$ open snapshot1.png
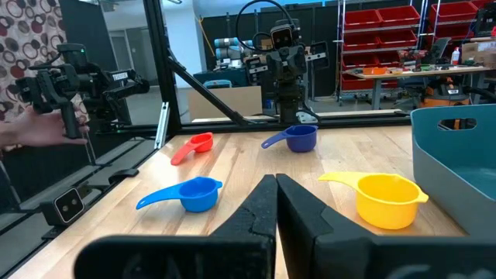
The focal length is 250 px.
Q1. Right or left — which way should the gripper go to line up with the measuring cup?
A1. Right.

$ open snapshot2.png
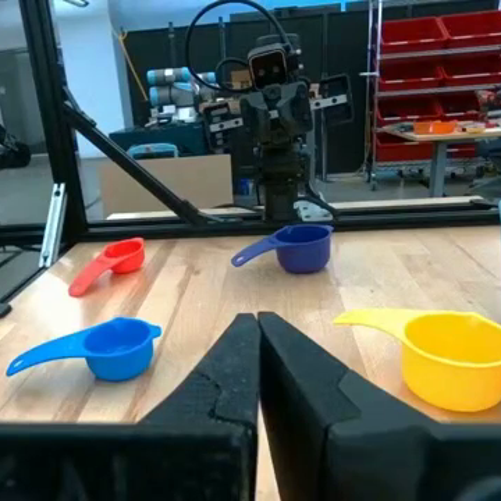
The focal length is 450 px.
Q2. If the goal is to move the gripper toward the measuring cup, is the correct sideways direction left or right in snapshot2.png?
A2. Right.

